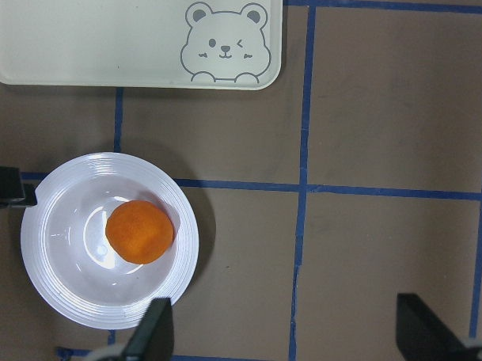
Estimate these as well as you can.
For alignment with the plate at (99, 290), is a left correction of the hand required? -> yes
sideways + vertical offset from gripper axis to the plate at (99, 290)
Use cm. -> left: 21.6 cm / down: 13.3 cm
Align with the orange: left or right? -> left
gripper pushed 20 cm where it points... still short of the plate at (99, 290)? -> yes
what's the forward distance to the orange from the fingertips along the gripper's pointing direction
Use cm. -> approx. 26.1 cm
